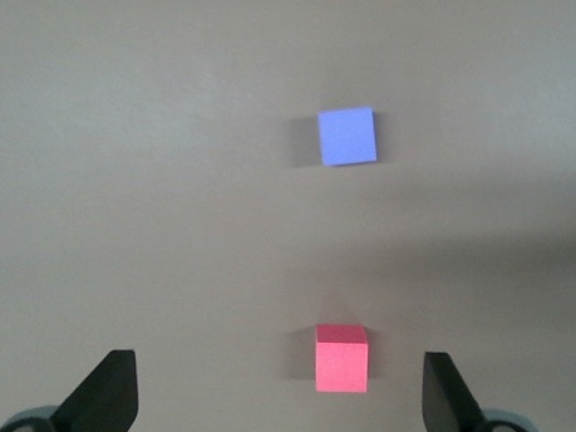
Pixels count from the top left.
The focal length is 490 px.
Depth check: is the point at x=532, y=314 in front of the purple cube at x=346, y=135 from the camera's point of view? Nope.
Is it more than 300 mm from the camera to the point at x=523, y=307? Yep.
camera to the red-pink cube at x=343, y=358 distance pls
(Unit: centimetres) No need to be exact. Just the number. 59
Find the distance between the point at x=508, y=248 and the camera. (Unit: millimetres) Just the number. 616
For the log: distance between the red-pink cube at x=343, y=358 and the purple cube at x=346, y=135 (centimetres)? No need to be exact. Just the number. 27
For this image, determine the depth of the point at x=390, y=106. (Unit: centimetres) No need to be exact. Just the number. 60
